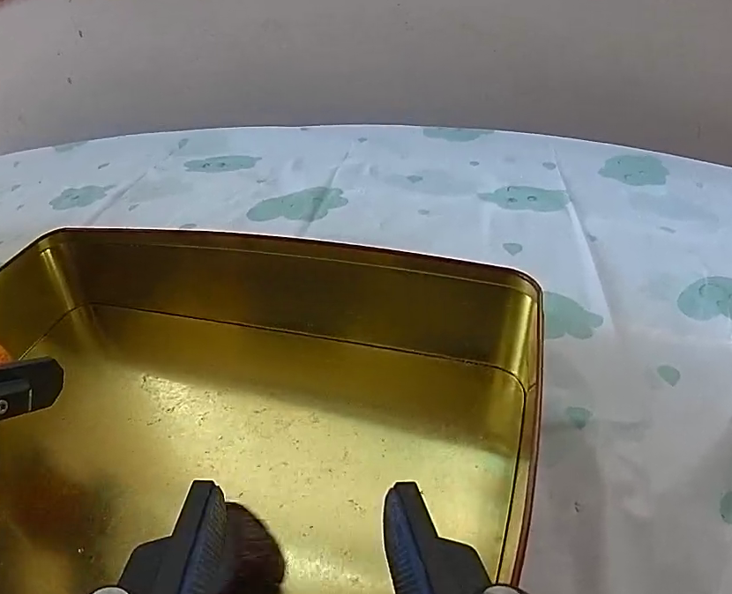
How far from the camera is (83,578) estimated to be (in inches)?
5.70

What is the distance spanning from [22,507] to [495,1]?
58.4 cm

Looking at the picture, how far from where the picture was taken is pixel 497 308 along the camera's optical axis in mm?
202

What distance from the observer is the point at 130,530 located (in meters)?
0.162

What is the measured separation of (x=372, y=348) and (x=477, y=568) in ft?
0.494

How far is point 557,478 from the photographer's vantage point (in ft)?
0.576

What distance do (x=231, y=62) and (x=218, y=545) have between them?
610 millimetres

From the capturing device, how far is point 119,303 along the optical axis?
265 millimetres

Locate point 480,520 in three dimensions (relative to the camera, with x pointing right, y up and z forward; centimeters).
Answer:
(3.9, -7.2, 16.4)

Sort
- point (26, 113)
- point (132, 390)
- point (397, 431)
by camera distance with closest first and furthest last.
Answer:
point (397, 431) → point (132, 390) → point (26, 113)

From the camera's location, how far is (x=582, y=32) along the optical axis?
0.497 m

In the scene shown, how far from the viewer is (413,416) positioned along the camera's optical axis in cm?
20.4

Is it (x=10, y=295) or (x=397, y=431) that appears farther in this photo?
(x=10, y=295)

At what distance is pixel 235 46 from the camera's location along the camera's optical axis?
58.5cm

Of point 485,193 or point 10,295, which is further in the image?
point 485,193

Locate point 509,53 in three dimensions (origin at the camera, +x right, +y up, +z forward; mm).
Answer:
(158, 263, 529)

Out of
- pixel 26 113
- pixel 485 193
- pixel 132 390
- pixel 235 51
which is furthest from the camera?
pixel 26 113

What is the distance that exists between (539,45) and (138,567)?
1.921 feet

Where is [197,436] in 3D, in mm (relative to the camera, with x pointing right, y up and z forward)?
(-65, -54, 198)

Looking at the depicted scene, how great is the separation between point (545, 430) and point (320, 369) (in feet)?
0.312

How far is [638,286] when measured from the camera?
0.273 m

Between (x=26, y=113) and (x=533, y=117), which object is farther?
(x=26, y=113)
